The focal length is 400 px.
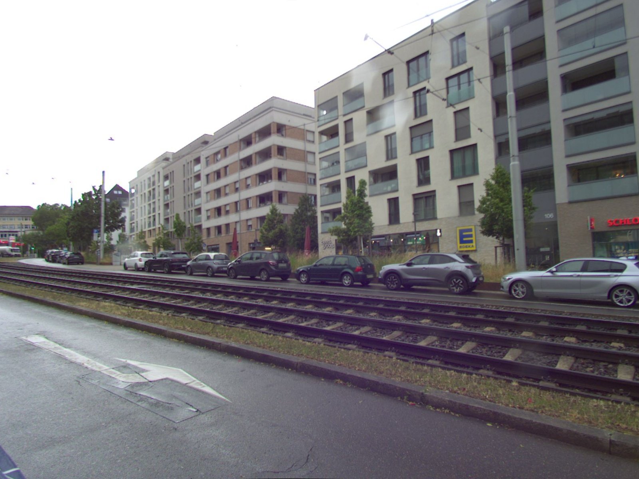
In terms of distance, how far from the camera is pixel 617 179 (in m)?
24.1

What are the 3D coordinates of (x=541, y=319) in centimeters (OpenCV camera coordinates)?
(481, 169, 900)

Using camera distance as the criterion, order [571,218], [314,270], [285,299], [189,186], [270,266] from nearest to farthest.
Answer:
[285,299] < [314,270] < [270,266] < [571,218] < [189,186]

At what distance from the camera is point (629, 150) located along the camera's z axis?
77.8 ft

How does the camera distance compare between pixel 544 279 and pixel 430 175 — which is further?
pixel 430 175

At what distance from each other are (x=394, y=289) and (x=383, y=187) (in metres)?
21.4

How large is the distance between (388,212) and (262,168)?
21.7 metres

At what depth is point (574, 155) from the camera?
2572 centimetres

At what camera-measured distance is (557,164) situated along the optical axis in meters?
26.4

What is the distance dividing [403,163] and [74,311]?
30.5m

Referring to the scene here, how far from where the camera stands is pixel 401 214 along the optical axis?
3528cm

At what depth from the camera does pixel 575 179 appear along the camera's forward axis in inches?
1063

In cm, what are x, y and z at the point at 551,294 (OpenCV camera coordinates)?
(746, 174, 1337)

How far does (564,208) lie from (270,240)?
76.0 ft

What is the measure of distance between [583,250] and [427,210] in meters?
11.5

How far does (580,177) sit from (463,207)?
24.3 ft

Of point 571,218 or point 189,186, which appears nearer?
point 571,218

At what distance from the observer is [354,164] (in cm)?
3959

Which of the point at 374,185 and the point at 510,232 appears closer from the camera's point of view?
the point at 510,232

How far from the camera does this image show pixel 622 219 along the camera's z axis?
23842 millimetres

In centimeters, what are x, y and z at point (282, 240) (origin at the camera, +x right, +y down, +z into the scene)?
(-347, 10, 3747)

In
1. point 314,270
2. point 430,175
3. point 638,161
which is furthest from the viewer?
point 430,175

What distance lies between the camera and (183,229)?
109 feet
